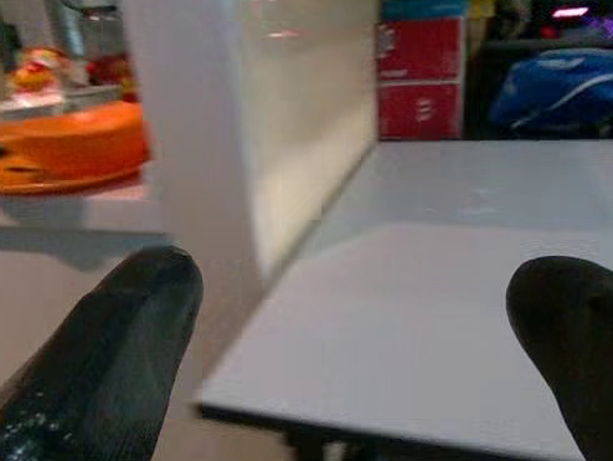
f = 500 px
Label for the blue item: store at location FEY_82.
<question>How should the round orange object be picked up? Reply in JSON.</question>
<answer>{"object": "round orange object", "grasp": "by the rim", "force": "gentle", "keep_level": true}</answer>
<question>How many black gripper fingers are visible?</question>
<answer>There are two black gripper fingers visible.</answer>
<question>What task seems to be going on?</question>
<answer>Unclear; moving near a white table</answer>
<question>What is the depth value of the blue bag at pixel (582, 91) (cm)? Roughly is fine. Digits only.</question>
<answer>84</answer>
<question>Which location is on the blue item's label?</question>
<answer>Location FEY_82</answer>
